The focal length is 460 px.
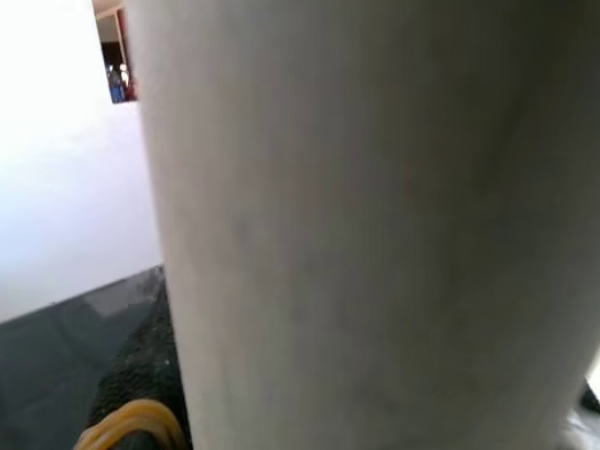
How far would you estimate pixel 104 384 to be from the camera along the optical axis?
2.78 inches

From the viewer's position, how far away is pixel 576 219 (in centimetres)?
5.1

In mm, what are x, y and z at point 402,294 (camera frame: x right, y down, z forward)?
(11, 8, 52)

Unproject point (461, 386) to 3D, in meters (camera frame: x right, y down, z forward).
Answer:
(0.020, 0.020, 0.058)

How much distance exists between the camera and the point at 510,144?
0.046 m

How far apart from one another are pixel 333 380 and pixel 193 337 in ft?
0.067

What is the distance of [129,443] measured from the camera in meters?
0.061

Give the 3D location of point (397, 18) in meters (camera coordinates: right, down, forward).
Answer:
(0.009, -0.019, 0.042)

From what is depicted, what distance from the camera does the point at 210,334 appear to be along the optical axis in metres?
0.062

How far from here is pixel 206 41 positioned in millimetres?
47

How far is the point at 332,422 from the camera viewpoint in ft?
0.201

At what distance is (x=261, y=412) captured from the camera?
63 mm

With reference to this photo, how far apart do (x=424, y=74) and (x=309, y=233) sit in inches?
0.79

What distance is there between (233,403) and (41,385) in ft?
1.060

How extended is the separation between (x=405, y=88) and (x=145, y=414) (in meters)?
0.055

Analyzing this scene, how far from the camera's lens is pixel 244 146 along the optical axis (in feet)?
0.161

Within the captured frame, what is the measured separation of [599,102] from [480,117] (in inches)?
0.48
